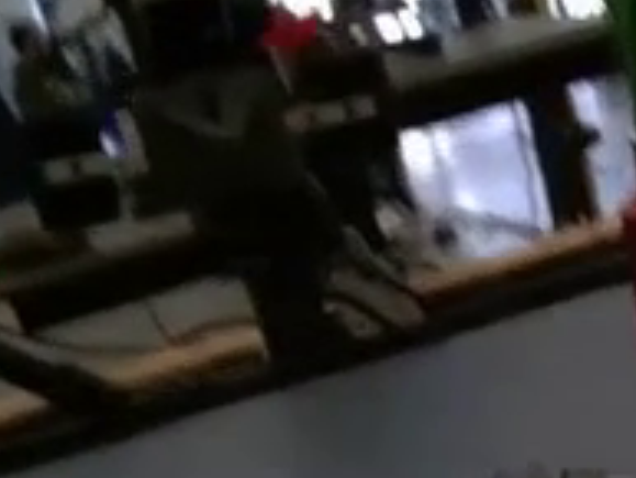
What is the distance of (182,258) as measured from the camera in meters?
1.088

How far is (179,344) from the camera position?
920mm

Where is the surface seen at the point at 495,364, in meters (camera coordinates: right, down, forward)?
(0.115, 0.081, 0.679)

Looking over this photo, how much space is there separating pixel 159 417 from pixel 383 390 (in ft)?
0.528

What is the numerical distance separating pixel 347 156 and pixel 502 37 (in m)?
0.680

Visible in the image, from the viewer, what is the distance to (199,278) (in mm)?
1108

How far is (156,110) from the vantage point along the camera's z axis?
536 mm

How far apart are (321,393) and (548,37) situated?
22.32 inches

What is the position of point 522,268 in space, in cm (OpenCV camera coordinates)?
(15.5, 2.3, 80.0)

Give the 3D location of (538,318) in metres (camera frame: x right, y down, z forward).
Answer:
(0.155, 0.056, 0.738)

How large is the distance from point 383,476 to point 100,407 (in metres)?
0.254

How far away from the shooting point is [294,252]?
0.740 meters

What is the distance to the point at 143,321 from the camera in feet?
3.450

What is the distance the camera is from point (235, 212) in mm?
730

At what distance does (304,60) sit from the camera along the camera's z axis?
0.583m

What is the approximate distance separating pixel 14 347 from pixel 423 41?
69.8 cm

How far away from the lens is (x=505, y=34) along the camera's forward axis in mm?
1209
